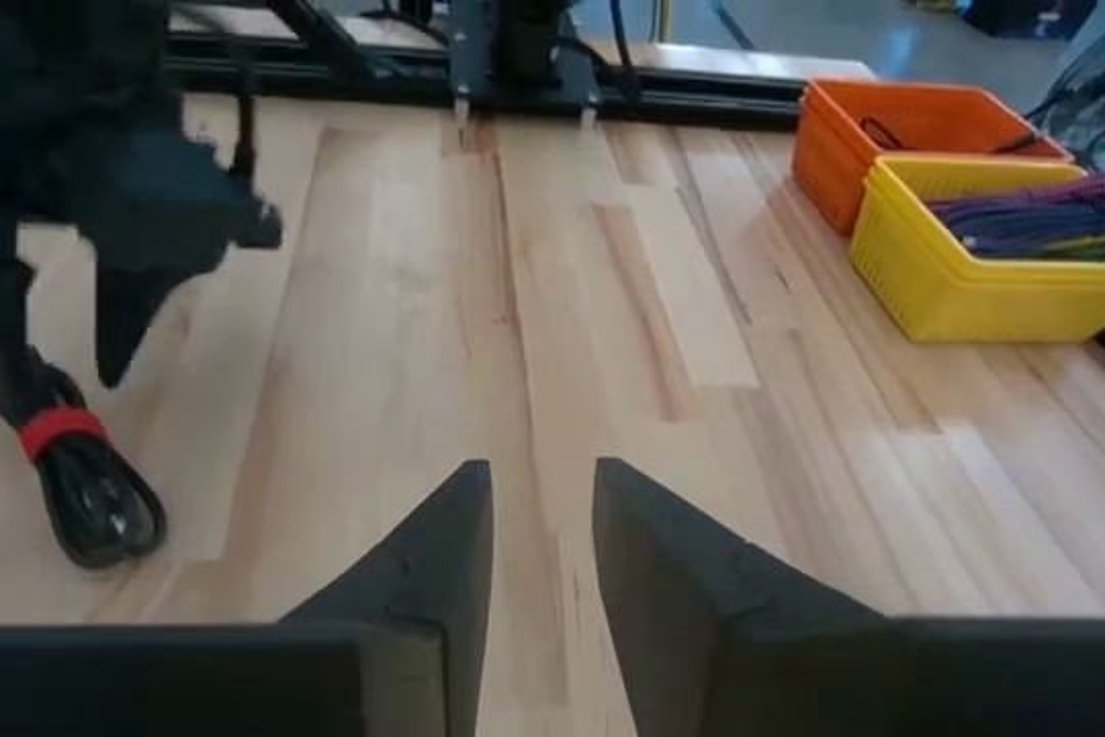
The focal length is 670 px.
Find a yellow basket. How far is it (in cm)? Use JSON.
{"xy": [956, 297], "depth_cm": 37.4}
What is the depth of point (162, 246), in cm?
23.8
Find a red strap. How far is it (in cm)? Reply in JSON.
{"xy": [62, 420], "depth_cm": 28.3}
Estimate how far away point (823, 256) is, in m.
0.468
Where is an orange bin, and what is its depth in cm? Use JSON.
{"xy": [903, 105], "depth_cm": 52.1}
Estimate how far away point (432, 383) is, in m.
0.352
